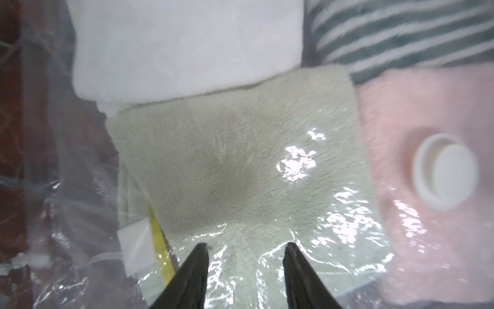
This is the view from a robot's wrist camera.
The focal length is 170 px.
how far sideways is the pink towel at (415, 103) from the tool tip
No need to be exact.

From here, 13 cm to the right.

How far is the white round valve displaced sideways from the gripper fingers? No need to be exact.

I'd say 13 cm to the right.

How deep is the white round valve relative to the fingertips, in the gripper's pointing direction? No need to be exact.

About 4 cm, forward only.

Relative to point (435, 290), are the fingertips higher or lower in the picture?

In the picture, the fingertips appear higher than point (435, 290).

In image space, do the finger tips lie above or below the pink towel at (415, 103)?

The finger tips appear below the pink towel at (415, 103) in the photo.

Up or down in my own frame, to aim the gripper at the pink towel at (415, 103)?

Move up.

